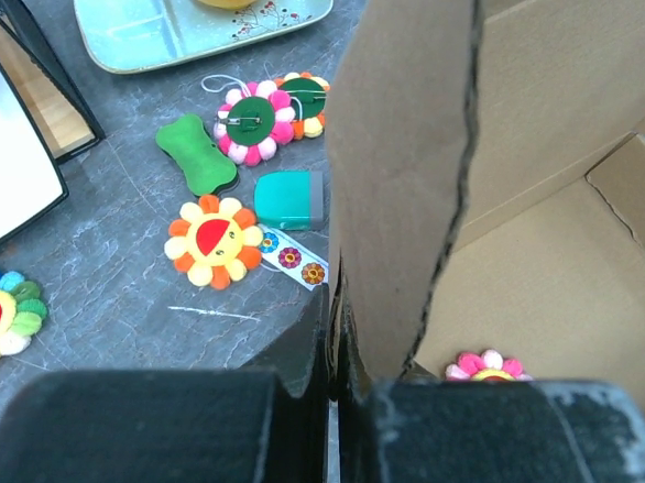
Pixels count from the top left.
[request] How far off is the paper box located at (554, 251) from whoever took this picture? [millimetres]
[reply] Its depth is about 332 millimetres.
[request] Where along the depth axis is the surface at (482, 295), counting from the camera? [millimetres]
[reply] Depth: 321 millimetres.
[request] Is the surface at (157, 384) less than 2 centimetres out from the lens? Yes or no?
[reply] no
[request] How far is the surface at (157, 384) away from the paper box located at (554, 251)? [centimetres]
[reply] My estimate is 35.7 centimetres.
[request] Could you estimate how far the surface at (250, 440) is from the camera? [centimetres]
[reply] It's about 3.2 centimetres away.
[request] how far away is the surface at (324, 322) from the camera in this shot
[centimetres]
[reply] Its depth is about 10.8 centimetres.
